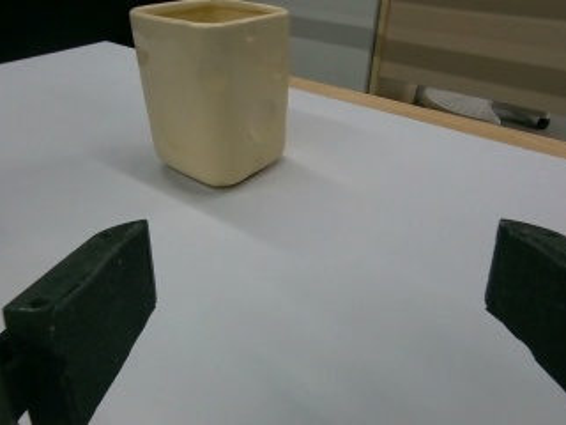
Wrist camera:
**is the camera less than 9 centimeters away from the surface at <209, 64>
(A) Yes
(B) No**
(B)

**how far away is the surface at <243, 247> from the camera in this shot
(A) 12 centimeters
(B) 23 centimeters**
(B)

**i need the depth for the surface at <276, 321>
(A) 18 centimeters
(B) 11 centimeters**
(A)

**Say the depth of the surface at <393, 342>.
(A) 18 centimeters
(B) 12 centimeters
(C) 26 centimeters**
(A)

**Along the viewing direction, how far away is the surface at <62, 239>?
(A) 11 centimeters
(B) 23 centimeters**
(B)

